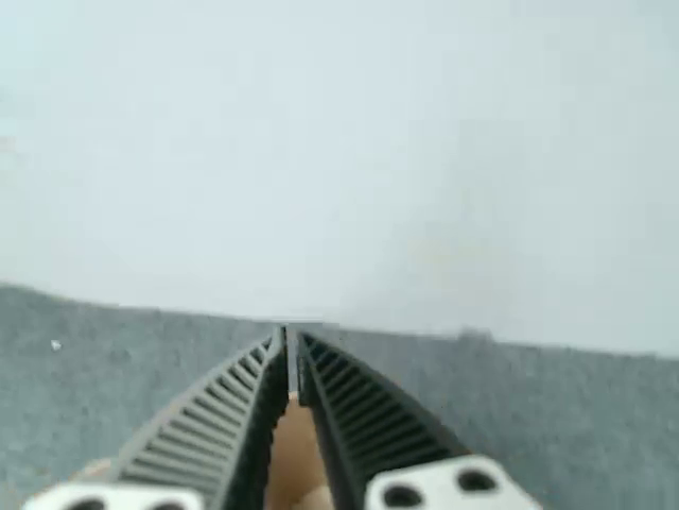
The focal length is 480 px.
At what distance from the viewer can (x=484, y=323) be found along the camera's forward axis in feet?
1.35

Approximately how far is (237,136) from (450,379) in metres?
0.25

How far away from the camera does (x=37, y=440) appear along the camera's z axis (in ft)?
1.17

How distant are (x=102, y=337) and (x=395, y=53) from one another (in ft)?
1.07

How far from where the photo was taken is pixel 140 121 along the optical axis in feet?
1.20

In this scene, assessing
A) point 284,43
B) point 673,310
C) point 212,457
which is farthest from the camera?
point 673,310

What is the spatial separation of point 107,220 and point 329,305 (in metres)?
0.22

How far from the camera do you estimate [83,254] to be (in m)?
0.47

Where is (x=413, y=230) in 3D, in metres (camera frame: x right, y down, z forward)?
(0.063, -0.023, 0.400)

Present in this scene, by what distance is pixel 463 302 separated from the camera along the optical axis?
0.43 meters

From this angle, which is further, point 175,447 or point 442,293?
point 442,293

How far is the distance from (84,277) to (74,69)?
20.2cm

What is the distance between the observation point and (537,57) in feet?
0.96

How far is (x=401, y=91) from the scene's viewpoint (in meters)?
0.32

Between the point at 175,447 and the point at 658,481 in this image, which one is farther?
the point at 658,481

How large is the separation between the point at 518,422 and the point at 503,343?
0.07 m

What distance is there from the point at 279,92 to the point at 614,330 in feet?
1.13

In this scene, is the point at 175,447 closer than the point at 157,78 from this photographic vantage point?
Yes

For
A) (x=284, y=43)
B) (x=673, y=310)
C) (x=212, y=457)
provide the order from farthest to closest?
(x=673, y=310) → (x=284, y=43) → (x=212, y=457)

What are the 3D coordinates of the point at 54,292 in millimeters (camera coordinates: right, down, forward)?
(-262, 32, 446)

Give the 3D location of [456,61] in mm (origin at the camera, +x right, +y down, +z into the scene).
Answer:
(74, -122, 300)

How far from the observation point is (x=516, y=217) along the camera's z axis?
1.240 ft

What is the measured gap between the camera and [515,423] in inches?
14.11
